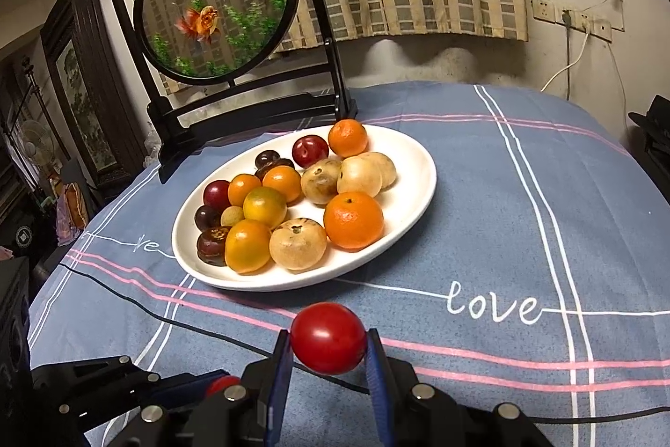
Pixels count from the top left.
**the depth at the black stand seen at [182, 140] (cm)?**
Somewhere near 46.6 centimeters.

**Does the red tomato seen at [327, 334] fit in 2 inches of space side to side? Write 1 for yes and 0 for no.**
1

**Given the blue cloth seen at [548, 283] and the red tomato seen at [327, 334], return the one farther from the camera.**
It would be the blue cloth.

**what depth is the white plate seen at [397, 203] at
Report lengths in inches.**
Approximately 9.4 inches.

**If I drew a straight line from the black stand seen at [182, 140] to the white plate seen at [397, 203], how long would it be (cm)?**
Around 45.4 centimeters, point to point.

